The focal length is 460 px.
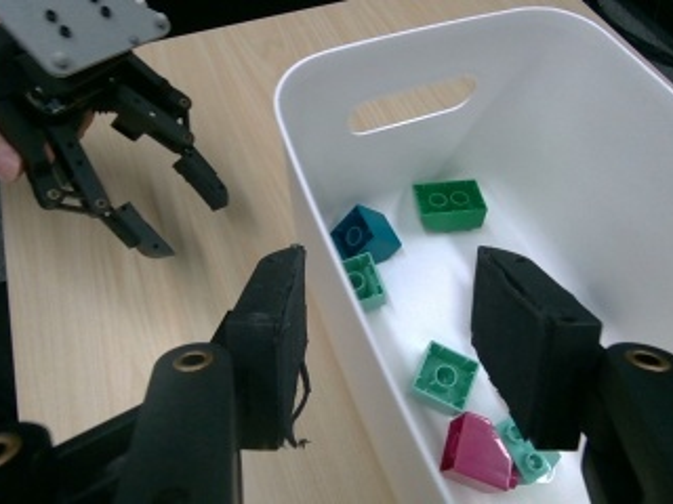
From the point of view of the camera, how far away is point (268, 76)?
422 mm

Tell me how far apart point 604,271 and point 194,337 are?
26.5 cm

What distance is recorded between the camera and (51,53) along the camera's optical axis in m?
0.190

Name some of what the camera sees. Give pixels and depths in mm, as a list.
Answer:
- magenta brick (478, 450): 232 mm
- green brick (451, 204): 322 mm

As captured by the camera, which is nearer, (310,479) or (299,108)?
(299,108)

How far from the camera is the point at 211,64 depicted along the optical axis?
0.429m

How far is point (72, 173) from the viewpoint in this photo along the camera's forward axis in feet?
0.797

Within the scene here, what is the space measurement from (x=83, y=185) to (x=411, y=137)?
19.1 cm

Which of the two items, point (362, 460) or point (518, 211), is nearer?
point (362, 460)

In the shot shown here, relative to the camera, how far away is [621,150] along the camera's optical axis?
243 mm

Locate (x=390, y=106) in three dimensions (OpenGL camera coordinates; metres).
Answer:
(0.048, 0.131, -0.408)

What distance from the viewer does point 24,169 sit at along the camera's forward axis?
240 millimetres

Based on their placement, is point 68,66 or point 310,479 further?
point 310,479

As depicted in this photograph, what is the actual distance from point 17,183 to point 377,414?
32.9 cm

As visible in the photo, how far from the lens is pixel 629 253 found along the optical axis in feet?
0.854

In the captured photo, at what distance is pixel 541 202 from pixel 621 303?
8.2cm

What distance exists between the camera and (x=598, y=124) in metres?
0.250

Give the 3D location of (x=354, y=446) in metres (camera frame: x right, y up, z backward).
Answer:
(0.011, -0.115, -0.268)
